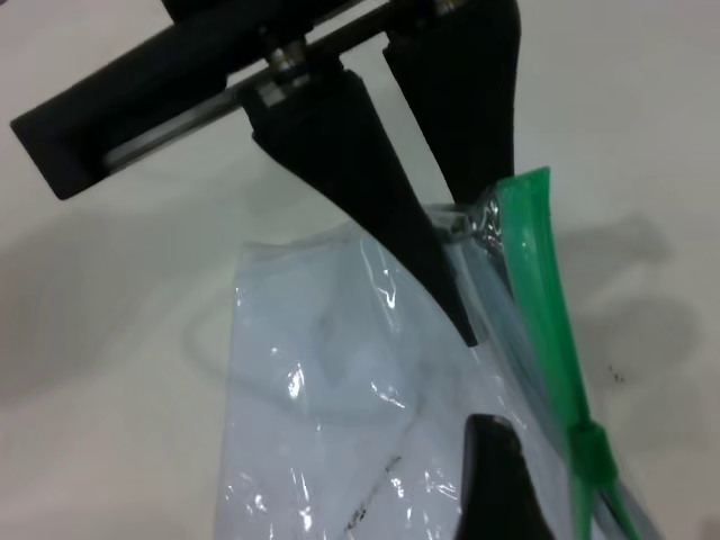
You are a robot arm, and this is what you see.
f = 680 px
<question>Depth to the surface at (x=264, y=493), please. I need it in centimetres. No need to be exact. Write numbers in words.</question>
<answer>thirty centimetres</answer>
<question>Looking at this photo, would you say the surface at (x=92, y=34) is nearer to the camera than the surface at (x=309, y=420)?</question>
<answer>no</answer>
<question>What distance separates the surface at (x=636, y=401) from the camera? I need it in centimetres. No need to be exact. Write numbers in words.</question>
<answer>twenty-seven centimetres</answer>
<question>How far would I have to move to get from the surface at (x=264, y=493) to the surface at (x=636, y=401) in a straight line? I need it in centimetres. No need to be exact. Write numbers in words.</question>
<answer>sixteen centimetres</answer>
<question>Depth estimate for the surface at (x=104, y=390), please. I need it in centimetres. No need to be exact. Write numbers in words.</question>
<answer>thirty-five centimetres</answer>
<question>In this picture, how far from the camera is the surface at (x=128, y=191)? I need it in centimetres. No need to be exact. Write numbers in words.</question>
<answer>forty-one centimetres</answer>
